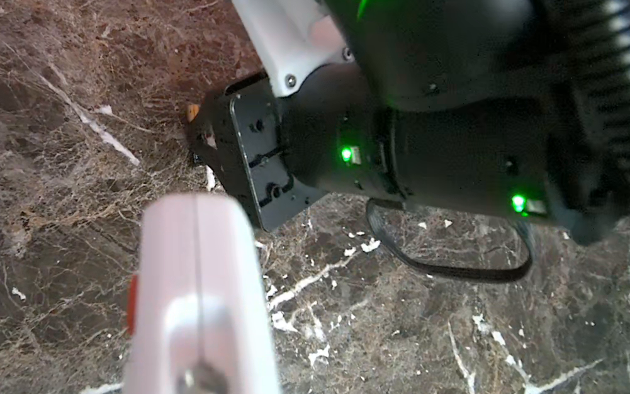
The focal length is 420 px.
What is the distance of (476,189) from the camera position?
161mm

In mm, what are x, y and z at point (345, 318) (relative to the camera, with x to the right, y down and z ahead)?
(18, 87, 342)

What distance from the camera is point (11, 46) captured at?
23.7 cm

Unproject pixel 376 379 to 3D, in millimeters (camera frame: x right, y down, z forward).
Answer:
(41, 129, 347)

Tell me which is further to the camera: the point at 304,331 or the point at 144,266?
the point at 304,331

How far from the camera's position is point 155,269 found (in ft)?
0.186

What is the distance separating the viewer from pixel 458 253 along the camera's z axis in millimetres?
421

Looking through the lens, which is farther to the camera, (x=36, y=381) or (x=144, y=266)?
(x=36, y=381)

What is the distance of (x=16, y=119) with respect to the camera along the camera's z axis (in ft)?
0.758

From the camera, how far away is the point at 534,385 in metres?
0.437

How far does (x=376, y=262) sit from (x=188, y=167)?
6.68 inches

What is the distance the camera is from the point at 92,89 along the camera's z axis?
26.3 cm

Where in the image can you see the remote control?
[202,355]

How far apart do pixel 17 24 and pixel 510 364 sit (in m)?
0.468

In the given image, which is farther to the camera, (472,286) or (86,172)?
(472,286)

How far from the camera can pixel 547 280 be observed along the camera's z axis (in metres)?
0.477

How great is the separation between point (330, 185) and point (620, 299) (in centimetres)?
43.9

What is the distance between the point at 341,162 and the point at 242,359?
14.7cm
